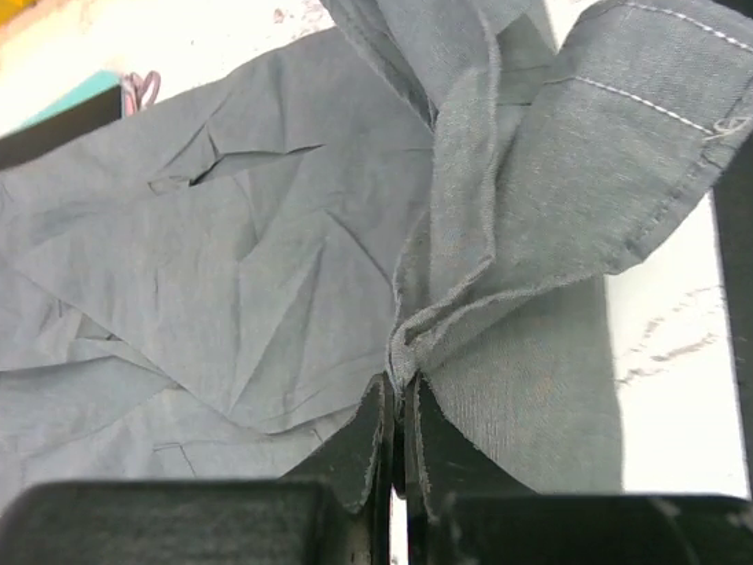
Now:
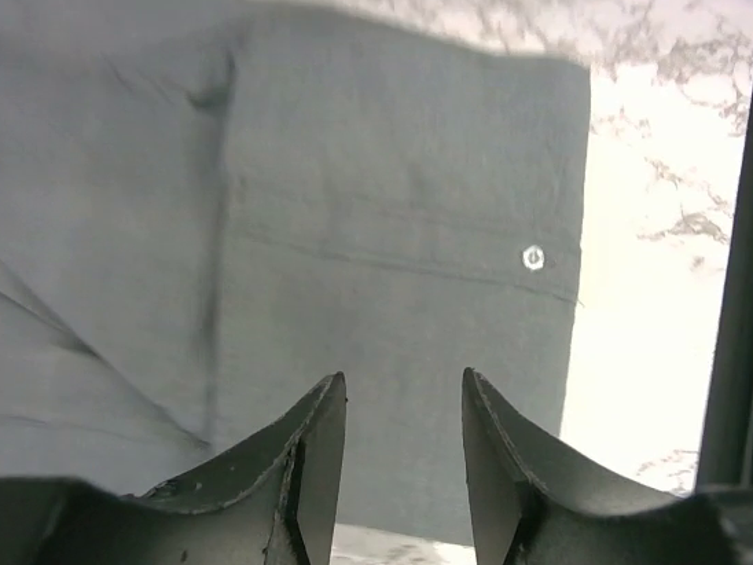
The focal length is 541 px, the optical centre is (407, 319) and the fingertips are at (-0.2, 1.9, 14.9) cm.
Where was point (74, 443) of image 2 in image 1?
[198, 453]
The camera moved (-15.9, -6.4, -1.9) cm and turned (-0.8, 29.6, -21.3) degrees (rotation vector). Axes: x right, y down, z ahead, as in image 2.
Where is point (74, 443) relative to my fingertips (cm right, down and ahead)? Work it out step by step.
Same point in image 1: (198, 453)
Lens distortion: small
Without the rotation = (198, 453) rotated by (0.8, -29.6, 21.3) degrees = (-308, 313)
Parallax in x = -308 - 74 = -382 px
Pixels from centre = -308 - 407 = -715 px
Depth = (focal length * move right - pixels from centre * move ahead) / parallax = (541 * (-15.9) - (-715) * (-1.9)) / (-382) = (-8601.9 - 1358.5) / (-382) = -9960.4 / (-382) = 26.1 cm
Right of the camera: about -16.3 cm
Down from the camera: about 6.0 cm
From the fingertips = (right, down, depth) - fingertips = (-16.3, 6.0, 26.1) - (-0.2, 1.9, 14.9) = (-16.1, 4.1, 11.2) cm
Between the fingers? no
